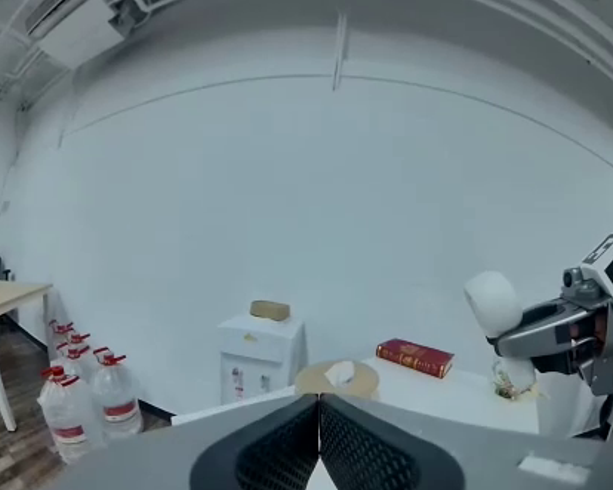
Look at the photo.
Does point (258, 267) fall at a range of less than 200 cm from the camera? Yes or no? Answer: yes
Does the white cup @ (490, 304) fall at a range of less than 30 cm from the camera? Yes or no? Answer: yes
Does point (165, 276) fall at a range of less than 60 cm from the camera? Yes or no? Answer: no
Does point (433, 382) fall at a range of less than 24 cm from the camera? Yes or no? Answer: no
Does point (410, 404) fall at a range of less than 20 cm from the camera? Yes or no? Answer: no
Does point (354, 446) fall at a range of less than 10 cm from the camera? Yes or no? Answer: yes
